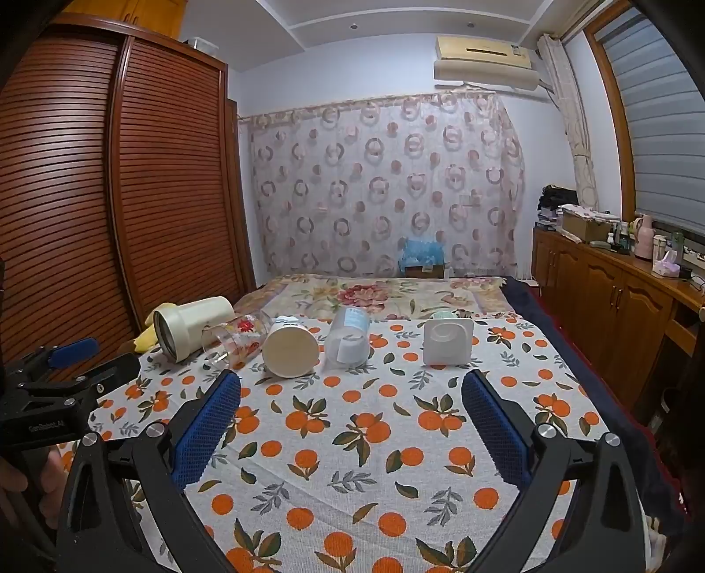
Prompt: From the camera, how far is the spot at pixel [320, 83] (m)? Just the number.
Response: 1.79

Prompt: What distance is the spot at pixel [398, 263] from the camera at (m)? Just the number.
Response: 2.23

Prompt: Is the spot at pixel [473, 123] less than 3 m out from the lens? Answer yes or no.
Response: Yes.

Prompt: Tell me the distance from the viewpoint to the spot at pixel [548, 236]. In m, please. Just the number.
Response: 1.62

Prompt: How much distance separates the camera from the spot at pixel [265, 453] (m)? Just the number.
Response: 0.22

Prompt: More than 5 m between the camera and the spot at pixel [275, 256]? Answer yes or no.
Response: No.

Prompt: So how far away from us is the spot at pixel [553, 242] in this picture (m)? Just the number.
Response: 1.56

